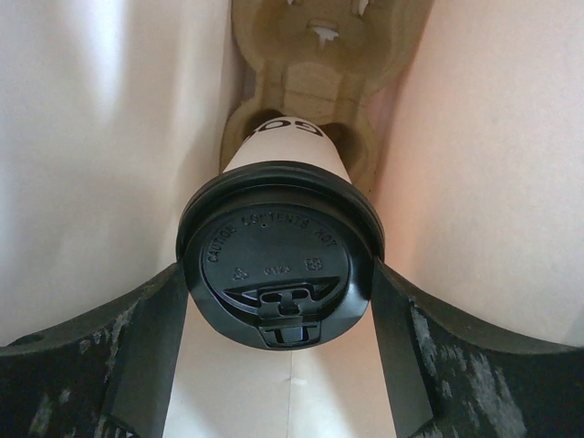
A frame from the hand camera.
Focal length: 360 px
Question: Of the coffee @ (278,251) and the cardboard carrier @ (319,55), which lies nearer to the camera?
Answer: the coffee

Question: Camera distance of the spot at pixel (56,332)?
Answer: 7.8 cm

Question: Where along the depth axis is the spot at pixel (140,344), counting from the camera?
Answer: 9.6 cm

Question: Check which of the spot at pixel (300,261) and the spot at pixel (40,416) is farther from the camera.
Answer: the spot at pixel (300,261)

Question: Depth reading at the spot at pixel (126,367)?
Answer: 8.8 cm

